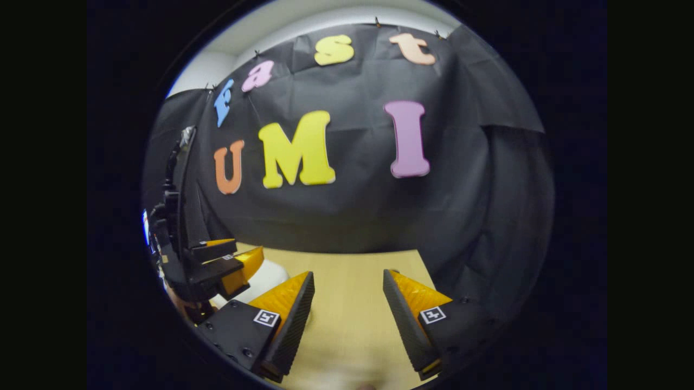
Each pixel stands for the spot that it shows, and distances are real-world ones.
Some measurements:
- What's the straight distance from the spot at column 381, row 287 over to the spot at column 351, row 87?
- I'd say 0.872 m.
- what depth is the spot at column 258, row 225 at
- The camera is 0.770 m from the spot at column 258, row 225.
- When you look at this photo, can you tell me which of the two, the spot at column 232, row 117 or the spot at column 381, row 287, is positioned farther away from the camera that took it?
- Looks like the spot at column 232, row 117.
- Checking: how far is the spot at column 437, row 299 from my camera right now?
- 0.081 m, roughly.
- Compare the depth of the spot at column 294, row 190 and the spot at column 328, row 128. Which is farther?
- I'd go with the spot at column 294, row 190.
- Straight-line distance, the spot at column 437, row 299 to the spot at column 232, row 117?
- About 1.080 m.
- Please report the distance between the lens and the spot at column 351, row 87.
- Close to 0.545 m.
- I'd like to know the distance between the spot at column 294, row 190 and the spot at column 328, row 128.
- It's about 0.321 m.
